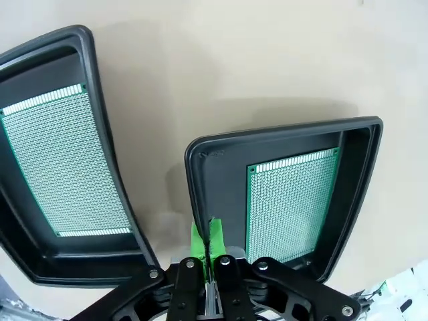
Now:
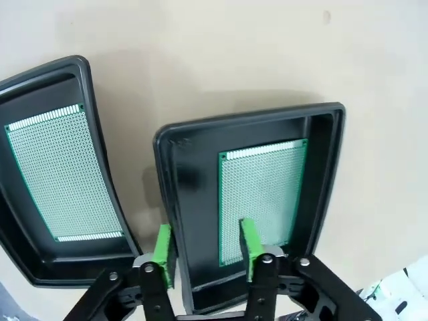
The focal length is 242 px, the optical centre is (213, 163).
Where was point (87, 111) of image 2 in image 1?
[91, 90]
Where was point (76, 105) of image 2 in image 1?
[78, 85]
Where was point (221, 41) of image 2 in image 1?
[251, 14]
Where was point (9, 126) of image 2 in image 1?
[3, 109]
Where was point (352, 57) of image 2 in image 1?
[387, 45]
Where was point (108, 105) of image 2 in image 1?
[116, 85]
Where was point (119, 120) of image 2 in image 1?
[129, 101]
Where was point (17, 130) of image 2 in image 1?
[12, 115]
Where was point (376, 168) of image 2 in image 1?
[402, 165]
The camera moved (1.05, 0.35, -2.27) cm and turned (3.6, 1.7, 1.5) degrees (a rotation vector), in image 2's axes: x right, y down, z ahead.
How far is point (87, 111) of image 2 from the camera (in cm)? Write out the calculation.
Same point in image 1: (91, 90)
Lens distortion: too large to triangulate
Depth by eye ≈ 12.3 cm
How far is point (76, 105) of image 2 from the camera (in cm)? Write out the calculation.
Same point in image 1: (78, 85)
Lens distortion: too large to triangulate
Depth by eye ≈ 14.4 cm
